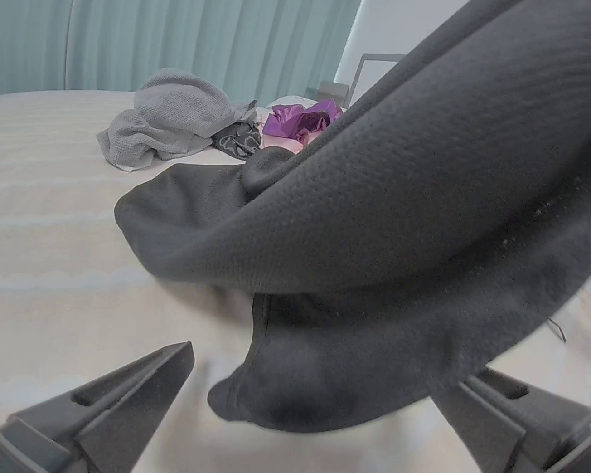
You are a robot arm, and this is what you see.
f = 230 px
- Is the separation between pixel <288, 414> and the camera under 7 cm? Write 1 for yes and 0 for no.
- 0
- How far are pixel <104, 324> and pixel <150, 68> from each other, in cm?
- 154.1 cm
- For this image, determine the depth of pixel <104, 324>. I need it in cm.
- 11.0 cm
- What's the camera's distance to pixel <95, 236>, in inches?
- 6.2 in
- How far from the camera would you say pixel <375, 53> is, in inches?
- 39.8 in
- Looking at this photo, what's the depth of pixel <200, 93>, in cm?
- 33.3 cm
